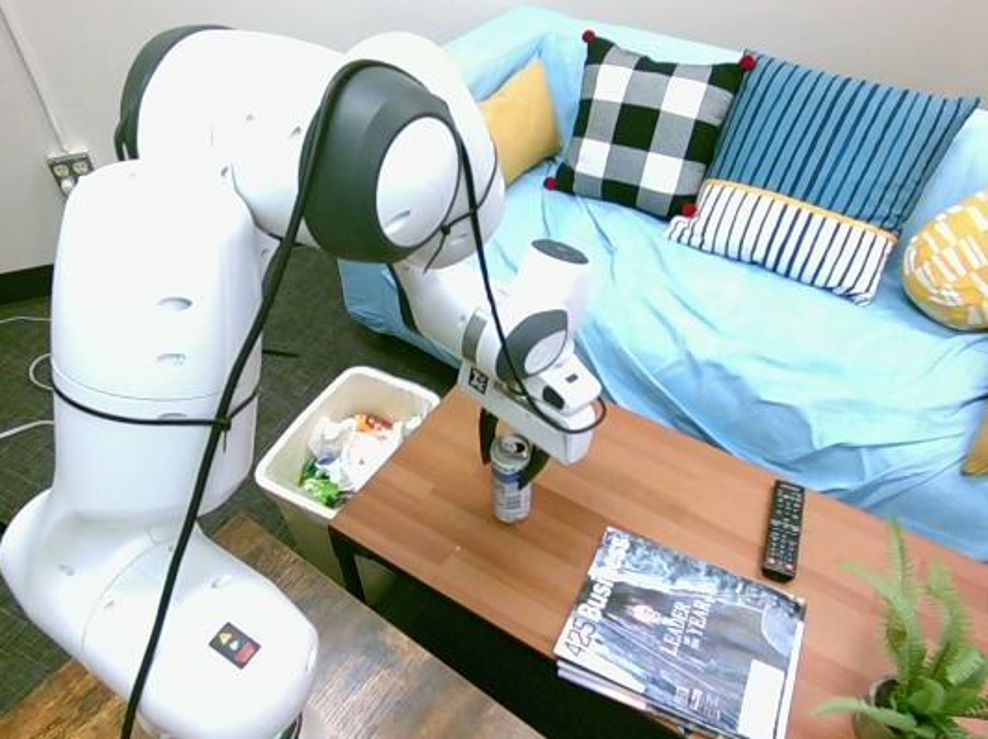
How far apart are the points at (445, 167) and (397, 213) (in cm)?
3.7
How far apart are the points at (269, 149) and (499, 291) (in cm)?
41.3
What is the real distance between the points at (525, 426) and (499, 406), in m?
0.046
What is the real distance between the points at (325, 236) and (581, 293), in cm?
47.0
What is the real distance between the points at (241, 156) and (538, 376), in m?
0.520
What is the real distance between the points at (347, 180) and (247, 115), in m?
0.073
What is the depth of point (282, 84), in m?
0.384
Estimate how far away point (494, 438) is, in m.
1.011
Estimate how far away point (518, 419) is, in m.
0.937
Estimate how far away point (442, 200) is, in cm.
38.8
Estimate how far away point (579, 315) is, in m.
0.835
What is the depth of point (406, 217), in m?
0.379
